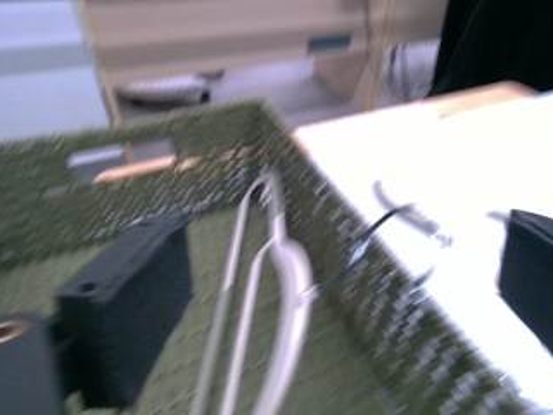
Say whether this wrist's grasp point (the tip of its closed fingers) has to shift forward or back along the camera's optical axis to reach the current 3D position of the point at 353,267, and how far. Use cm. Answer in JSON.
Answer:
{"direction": "forward", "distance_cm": 14.2}

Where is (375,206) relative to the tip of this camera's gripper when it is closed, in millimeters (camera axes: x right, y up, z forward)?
(93, 7, 303)

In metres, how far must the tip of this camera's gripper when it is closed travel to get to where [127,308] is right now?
0.064

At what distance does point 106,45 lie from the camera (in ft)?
4.145

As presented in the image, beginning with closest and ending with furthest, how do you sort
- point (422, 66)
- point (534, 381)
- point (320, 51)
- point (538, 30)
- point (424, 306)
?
1. point (424, 306)
2. point (534, 381)
3. point (538, 30)
4. point (320, 51)
5. point (422, 66)

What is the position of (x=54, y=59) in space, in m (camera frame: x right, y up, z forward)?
(-0.676, 0.453, 1.189)

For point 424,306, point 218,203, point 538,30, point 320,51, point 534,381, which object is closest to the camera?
point 424,306

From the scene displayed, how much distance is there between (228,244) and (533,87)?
1.393m

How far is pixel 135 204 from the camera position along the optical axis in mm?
364

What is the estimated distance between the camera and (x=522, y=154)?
0.499 m

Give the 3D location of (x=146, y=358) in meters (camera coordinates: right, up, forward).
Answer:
(-0.025, -0.030, 0.075)

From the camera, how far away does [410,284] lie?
199 mm

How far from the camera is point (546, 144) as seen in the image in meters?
0.521

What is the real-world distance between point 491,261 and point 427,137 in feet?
0.785

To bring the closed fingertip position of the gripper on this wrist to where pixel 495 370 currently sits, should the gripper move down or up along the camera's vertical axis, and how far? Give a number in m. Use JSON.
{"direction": "down", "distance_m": 0.067}

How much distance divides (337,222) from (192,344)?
0.478 ft

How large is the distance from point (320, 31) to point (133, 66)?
735mm

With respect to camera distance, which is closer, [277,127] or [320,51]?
[277,127]

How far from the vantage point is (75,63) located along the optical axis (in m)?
1.221

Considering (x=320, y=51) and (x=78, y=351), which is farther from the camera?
(x=320, y=51)

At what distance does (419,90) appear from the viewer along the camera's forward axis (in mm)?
1898

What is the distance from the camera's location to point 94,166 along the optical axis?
4.722 ft

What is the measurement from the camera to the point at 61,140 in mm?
304

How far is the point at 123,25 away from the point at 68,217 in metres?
1.128

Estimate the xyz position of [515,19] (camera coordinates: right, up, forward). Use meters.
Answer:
(0.868, 0.681, 1.282)

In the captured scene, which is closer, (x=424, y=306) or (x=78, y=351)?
(x=78, y=351)

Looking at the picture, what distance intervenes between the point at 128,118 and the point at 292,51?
2.716 feet
